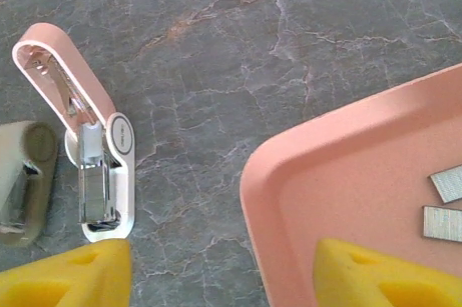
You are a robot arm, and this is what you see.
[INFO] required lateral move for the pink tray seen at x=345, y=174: right
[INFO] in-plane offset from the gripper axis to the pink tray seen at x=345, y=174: right 5.6 centimeters and down 3.1 centimeters
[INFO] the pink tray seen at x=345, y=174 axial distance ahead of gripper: 7.8 centimeters
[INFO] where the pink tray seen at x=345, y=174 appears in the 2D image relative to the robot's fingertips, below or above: above
